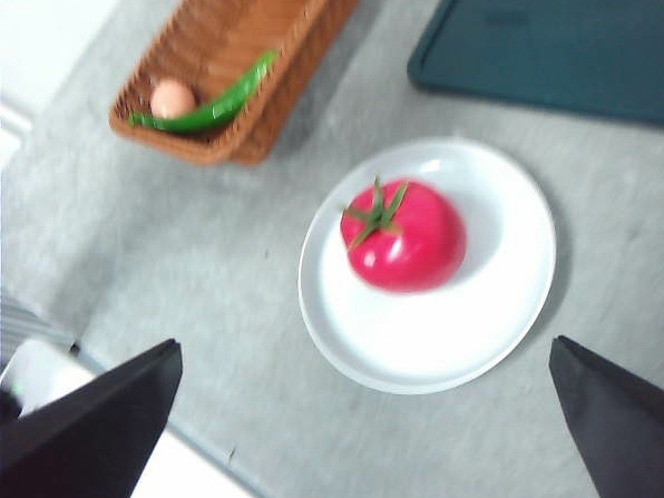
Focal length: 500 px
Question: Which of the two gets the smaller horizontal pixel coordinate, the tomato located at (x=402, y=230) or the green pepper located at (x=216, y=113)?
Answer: The green pepper

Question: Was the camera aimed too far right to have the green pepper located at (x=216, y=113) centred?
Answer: Yes

